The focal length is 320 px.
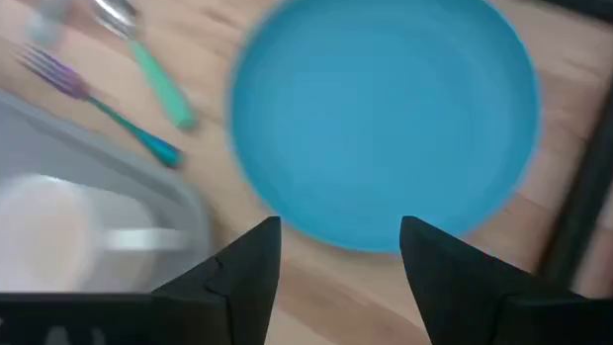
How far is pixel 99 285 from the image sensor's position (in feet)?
0.704

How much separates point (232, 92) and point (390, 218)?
0.180 metres

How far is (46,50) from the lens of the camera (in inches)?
14.11

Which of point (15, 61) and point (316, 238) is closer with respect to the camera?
point (316, 238)

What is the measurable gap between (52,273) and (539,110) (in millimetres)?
381

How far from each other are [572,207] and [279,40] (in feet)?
0.990

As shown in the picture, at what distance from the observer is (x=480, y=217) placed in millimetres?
255

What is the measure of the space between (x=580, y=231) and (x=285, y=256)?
9.84 inches

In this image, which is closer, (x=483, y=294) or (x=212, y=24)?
(x=483, y=294)

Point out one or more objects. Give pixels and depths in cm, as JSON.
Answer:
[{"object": "round blue plate", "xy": [390, 111], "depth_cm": 30.5}]

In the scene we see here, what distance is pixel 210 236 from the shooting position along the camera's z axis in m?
0.288

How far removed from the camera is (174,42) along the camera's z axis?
344 millimetres

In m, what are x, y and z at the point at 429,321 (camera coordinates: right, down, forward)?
(0.033, 0.040, 0.086)

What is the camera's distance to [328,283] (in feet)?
0.914

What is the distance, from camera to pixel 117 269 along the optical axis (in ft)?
0.736

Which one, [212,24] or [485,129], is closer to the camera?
[485,129]

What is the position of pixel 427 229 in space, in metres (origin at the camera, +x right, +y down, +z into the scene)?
(0.035, 0.017, 0.093)

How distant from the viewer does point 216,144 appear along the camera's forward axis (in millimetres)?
314
